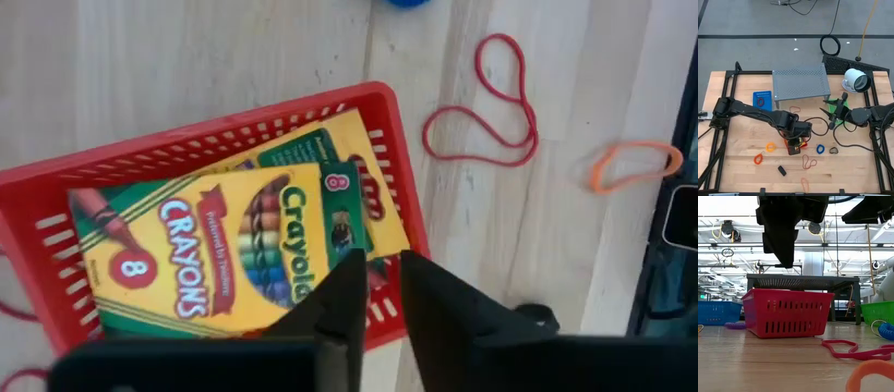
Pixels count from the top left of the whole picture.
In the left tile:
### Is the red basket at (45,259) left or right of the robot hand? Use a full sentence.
With respect to the fingers, the red basket at (45,259) is located on the left.

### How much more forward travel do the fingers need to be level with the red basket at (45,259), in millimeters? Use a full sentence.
Looking down the gripper's axis, the fingertips are behind the red basket at (45,259) by 18 mm.

